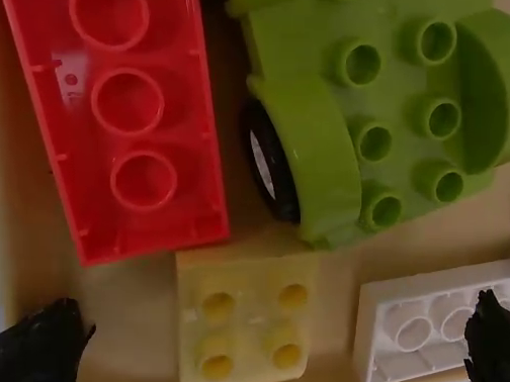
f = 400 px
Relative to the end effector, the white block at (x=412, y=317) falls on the right.
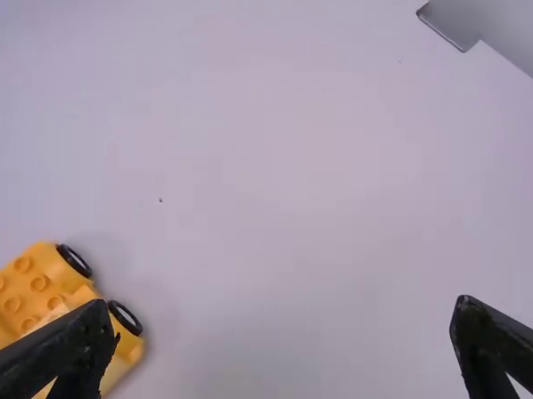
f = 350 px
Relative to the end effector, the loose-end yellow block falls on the left.
